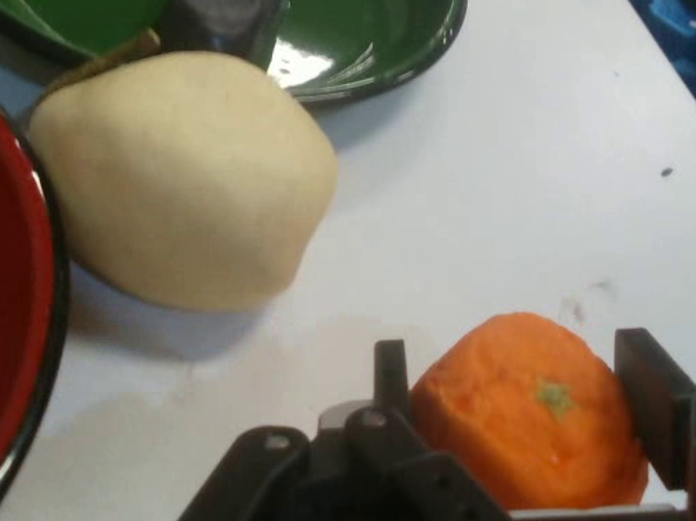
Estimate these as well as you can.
depth diff the spot at pixel <385, 359> - the spot at pixel <288, 447> ... 0.04 metres.
depth diff the spot at pixel <692, 209> - the spot at pixel <647, 388> ... 0.20 metres.
depth diff the spot at pixel <579, 85> - the spot at pixel <92, 378> ... 0.16 metres.
the spot at pixel <336, 99> camera distance ... 0.30 metres.
distance the spot at pixel <92, 378> to the spot at pixel <692, 209> ... 0.26 metres.
